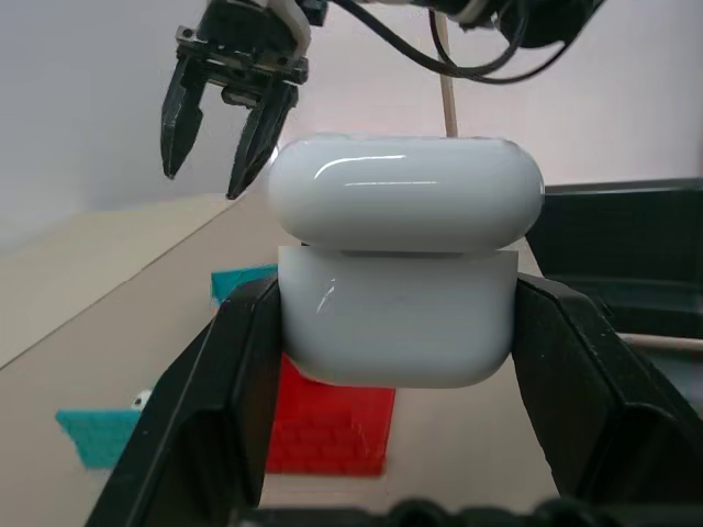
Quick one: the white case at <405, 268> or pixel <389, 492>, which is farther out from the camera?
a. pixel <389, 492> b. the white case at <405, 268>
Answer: a.
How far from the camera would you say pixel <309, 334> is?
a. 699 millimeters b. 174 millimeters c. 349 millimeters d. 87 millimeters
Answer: d.
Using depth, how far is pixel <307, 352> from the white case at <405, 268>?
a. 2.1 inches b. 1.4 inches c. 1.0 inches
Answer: c.
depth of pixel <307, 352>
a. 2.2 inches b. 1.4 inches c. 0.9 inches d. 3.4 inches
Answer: d.
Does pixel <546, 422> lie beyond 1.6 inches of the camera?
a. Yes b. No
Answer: a.
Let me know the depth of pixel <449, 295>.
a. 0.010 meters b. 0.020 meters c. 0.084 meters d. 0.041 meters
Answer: c.
